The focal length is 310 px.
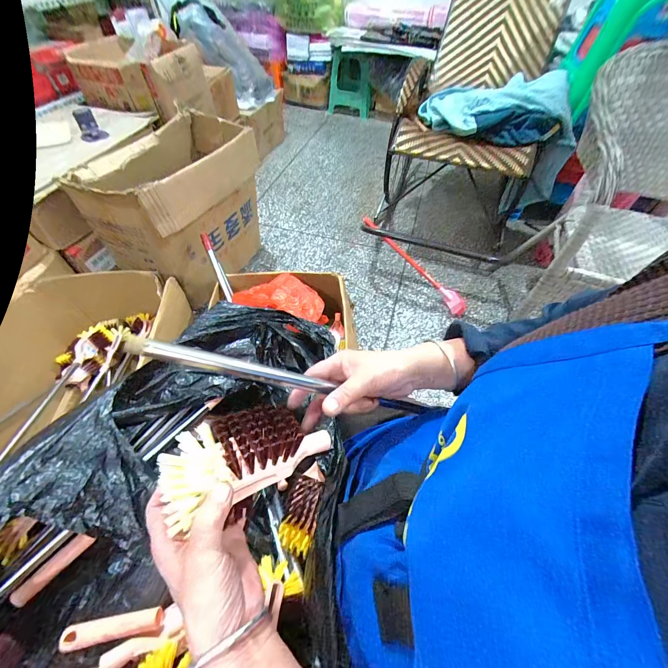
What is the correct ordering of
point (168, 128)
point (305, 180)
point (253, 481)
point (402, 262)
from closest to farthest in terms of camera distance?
point (253, 481)
point (168, 128)
point (402, 262)
point (305, 180)

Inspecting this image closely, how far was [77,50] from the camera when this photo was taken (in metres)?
1.14

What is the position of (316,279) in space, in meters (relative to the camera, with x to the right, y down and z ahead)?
(-0.057, -0.179, 1.024)

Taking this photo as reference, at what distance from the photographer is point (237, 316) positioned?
1.777 feet

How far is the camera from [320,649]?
295 millimetres

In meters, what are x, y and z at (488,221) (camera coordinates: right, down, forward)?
(0.767, -0.558, 1.551)

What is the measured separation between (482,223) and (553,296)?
2.924ft

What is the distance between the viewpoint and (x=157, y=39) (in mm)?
1198

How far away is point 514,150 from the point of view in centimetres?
109.8

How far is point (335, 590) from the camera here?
12.36 inches

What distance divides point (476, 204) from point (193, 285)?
1.48 meters

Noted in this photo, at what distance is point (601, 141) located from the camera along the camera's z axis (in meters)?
0.67

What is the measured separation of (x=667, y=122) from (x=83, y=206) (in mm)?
1661

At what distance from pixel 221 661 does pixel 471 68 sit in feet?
6.31

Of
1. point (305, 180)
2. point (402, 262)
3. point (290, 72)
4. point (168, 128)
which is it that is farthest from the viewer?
point (290, 72)

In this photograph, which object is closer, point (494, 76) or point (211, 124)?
point (211, 124)

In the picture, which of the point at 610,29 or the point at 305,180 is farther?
the point at 305,180

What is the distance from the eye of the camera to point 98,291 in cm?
99.8

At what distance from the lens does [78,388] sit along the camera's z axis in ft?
3.13

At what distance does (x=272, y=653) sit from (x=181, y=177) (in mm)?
1012

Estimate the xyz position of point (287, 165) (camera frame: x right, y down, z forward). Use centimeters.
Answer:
(-27.8, -101.6, 188.8)

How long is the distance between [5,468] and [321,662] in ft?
1.19

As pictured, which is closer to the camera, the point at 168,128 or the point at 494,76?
the point at 168,128
